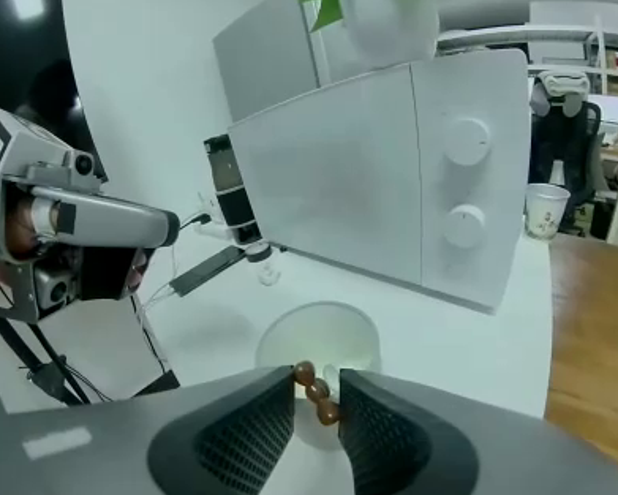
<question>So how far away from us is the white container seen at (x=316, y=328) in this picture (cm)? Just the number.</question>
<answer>16.4</answer>
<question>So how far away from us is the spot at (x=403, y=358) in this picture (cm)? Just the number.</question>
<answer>21.8</answer>
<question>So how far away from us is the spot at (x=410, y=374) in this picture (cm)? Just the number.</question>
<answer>20.0</answer>
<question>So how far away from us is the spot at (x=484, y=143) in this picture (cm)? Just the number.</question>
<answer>15.5</answer>
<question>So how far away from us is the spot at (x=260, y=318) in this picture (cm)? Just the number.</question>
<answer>32.5</answer>
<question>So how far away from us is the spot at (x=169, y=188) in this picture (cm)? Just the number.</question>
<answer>93.4</answer>
